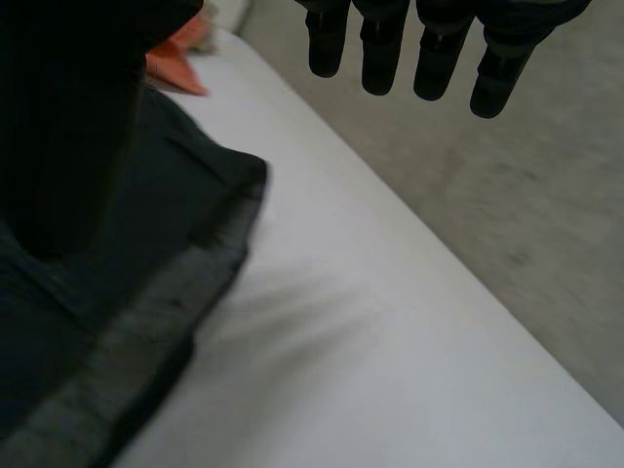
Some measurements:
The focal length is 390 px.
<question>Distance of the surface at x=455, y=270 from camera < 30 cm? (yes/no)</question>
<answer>no</answer>
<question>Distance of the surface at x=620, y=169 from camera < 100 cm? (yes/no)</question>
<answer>yes</answer>
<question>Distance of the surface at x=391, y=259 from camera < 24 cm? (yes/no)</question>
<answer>no</answer>
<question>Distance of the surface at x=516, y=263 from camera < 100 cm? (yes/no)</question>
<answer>yes</answer>
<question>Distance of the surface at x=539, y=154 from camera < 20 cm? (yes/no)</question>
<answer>no</answer>
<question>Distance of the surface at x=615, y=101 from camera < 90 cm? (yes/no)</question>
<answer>yes</answer>
